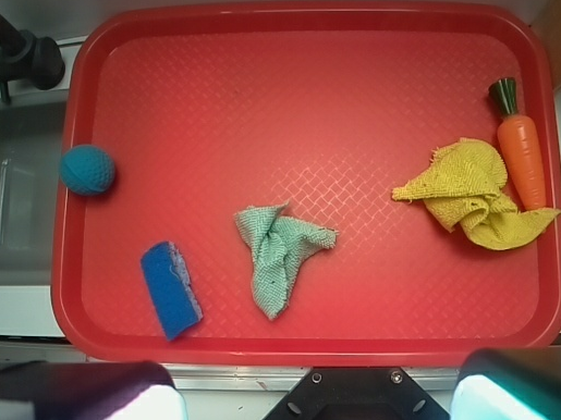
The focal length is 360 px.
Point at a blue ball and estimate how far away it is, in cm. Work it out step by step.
Pixel: (88, 170)
Edge pixels: (59, 170), (114, 170)
Size in pixels = 114 − 59 = 55 px
True size ≈ 4.4 cm
Distance from the camera = focal length × true size / size in pixels = 360 × 4.4 / 55 = 28.8 cm
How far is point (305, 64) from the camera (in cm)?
32.4
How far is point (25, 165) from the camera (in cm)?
33.6
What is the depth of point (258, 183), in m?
0.315
